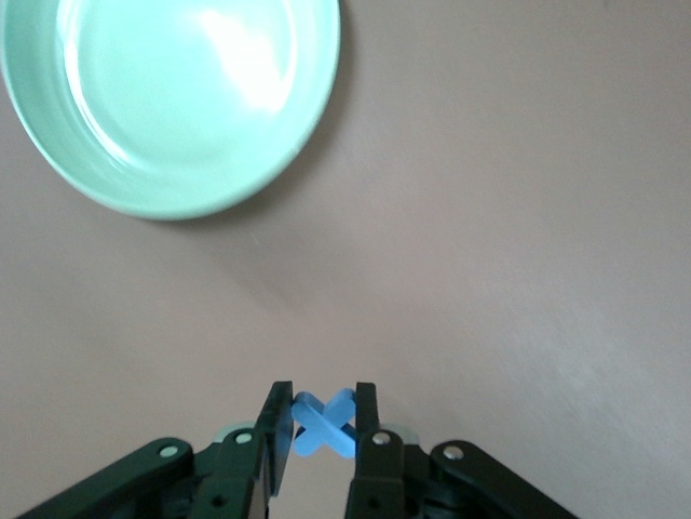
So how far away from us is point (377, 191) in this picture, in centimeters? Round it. 25 centimeters.
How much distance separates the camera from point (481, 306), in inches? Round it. 10 inches.
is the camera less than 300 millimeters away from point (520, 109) Yes.
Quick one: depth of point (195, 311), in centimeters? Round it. 27 centimeters.
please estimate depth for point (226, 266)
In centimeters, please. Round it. 26 centimeters.
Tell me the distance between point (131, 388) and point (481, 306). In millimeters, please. 232 millimeters.
